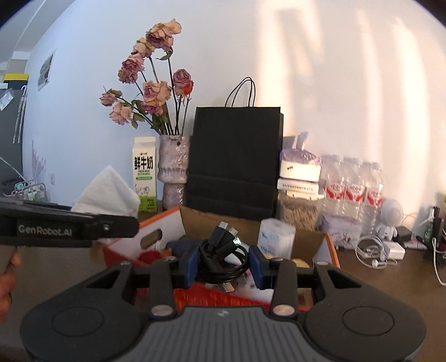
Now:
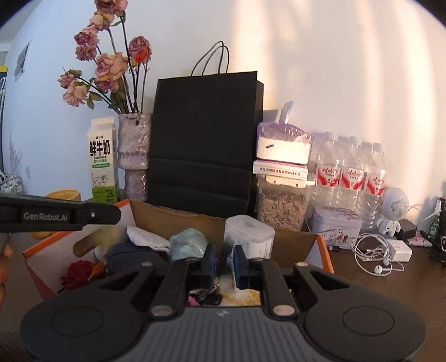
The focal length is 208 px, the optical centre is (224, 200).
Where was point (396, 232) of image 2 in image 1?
[394, 237]
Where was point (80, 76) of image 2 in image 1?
[120, 97]
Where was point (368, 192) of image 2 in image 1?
[368, 203]
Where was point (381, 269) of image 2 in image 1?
[377, 263]
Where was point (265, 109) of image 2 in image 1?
[284, 135]
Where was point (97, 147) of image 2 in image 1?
[141, 162]
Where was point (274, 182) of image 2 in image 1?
[292, 196]
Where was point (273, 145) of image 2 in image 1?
[292, 167]
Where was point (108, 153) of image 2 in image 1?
[151, 168]
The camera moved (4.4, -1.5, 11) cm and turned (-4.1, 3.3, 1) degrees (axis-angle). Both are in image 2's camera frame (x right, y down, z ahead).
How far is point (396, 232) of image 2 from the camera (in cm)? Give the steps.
Match in image 1: (394, 237)
Lens distortion: too large to triangulate
Estimated depth: about 39.9 cm
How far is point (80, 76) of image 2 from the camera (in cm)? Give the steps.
Match in image 1: (120, 97)
Lens distortion: too large to triangulate
Estimated depth: about 45.0 cm
